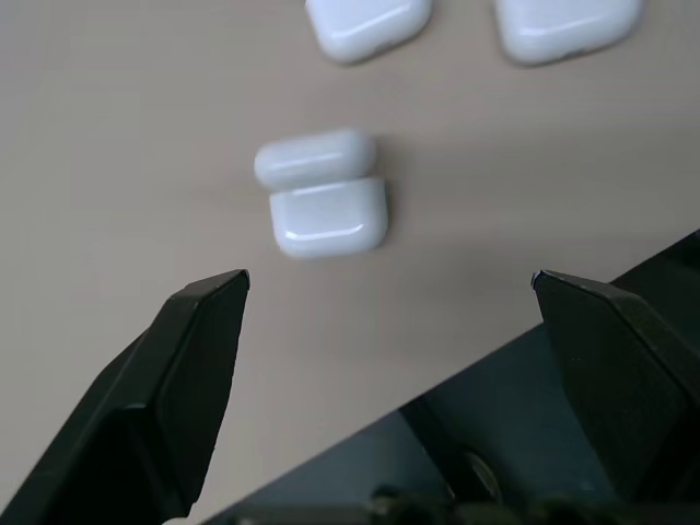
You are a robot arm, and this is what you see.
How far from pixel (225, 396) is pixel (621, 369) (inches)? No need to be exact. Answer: 3 in
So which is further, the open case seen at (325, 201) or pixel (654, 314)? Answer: the open case seen at (325, 201)
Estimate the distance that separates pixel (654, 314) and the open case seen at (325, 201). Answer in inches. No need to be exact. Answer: 5 in
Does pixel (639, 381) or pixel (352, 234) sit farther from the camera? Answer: pixel (352, 234)
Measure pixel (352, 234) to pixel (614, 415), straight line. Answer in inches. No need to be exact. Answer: 4 in
